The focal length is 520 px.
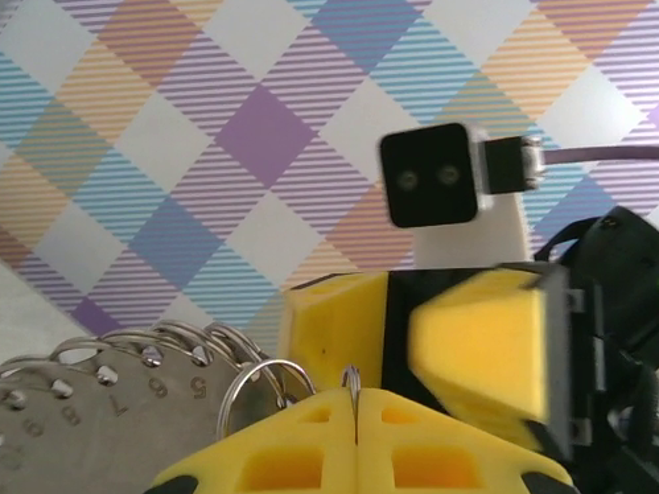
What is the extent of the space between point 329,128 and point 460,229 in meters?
0.407

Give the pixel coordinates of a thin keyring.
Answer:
[351,381]

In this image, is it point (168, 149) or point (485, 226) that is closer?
point (485, 226)

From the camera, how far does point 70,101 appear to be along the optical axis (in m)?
0.618

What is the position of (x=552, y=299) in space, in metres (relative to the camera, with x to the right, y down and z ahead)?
(0.062, 0.014, 0.141)

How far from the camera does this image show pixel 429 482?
0.074 meters

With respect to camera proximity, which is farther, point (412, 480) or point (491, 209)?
point (491, 209)

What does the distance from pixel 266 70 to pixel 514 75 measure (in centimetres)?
28.1

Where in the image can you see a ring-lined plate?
(69, 444)

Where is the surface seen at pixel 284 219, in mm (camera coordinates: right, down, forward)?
(-54, -33, 631)

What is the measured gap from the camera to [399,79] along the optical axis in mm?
576

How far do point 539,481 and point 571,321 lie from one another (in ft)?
0.463

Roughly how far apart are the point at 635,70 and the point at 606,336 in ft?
1.434

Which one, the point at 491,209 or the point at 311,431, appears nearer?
the point at 311,431

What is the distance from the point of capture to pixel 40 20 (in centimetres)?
59.6

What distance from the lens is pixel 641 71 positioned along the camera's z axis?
54.5 cm

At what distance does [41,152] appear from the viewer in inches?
25.09

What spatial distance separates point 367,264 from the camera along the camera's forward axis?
63.6 centimetres

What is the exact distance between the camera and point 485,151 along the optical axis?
206mm
